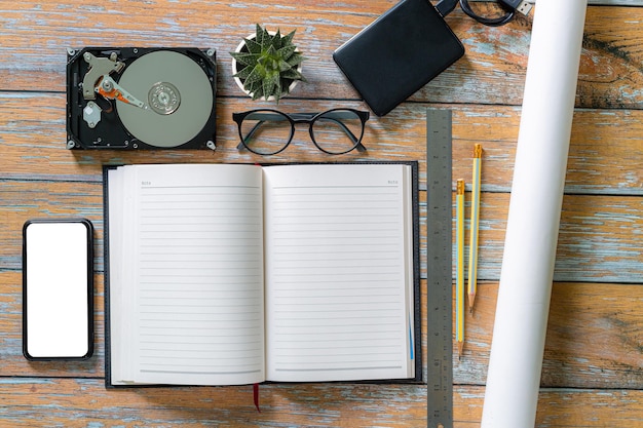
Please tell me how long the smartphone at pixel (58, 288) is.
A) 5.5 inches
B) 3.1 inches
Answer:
A
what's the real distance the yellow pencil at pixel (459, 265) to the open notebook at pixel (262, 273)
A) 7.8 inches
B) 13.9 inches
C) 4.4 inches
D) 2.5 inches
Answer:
A
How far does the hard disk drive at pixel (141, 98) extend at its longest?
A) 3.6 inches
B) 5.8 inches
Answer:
B
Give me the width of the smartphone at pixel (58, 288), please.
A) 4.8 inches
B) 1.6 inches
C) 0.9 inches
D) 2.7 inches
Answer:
D
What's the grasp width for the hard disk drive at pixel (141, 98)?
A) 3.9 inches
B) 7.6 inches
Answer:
A
